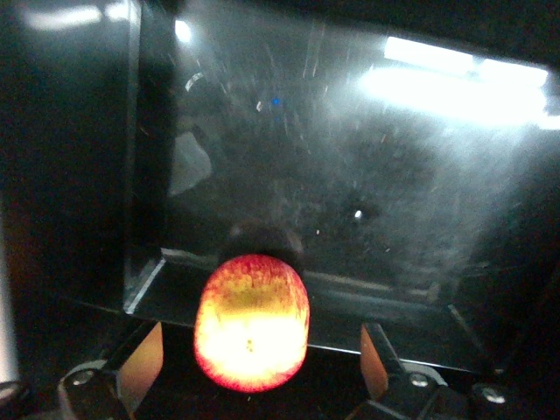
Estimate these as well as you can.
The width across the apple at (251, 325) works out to 6.6 centimetres.
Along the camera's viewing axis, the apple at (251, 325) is 18.4 centimetres out.
